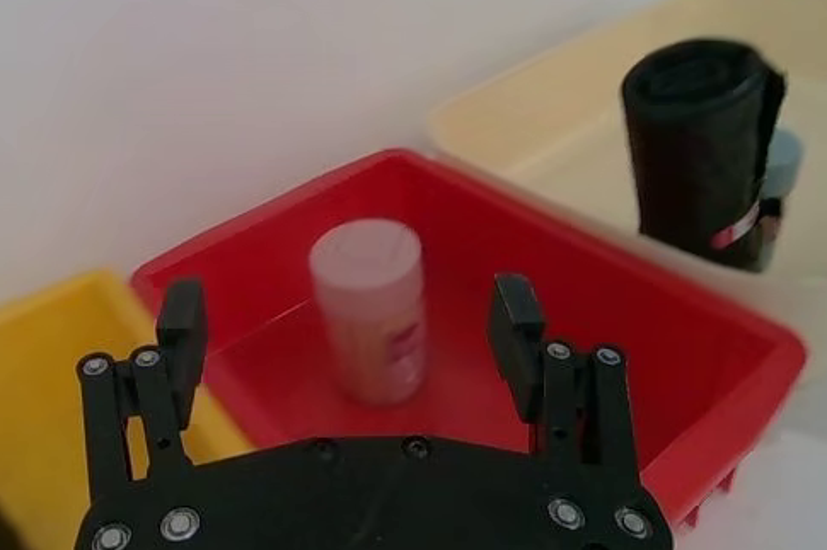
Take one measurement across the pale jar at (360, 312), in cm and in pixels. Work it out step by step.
Actual size ≈ 4.8 cm
Opposite edges: (320, 315), (424, 308)
Apparent size = √((424 − 320)² + (315 − 308)²) = 104 px
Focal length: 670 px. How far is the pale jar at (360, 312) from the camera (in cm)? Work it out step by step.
Distance = focal length × actual size ÷ apparent size = 670 × 4.8 ÷ 104 = 30.9 cm
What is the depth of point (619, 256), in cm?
30.4
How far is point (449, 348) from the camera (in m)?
0.356
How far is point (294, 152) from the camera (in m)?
0.465
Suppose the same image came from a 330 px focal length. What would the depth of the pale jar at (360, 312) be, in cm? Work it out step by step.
Distance = focal length × actual size ÷ apparent size = 330 × 4.8 ÷ 104 = 15.2 cm
